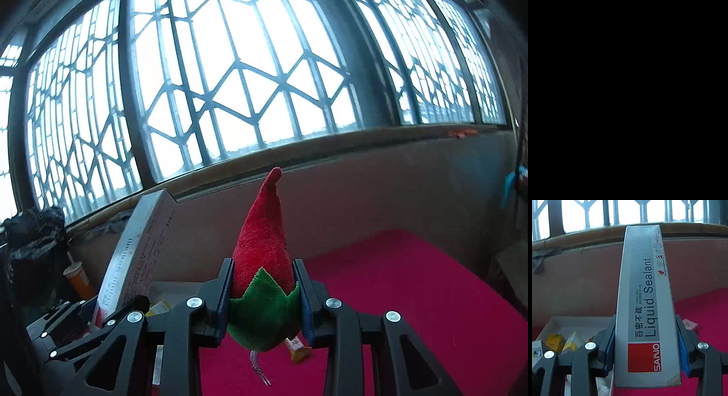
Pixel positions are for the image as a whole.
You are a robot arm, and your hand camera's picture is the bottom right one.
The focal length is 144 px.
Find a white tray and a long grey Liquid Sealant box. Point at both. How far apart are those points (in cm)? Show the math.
White tray: at (573, 324), depth ~ 41.4 cm
Long grey Liquid Sealant box: at (645, 301), depth ~ 10.5 cm
Gap across the image ~ 27.2 cm
Depth gap = 41.4 - 10.5 = 30.9 cm
Distance = sqrt(gap across the image**2 + depth gap**2) = sqrt(27.2**2 + 30.9**2) = 41.2 cm
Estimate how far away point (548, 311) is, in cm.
41.2
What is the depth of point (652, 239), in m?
0.149
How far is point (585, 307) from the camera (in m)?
0.458
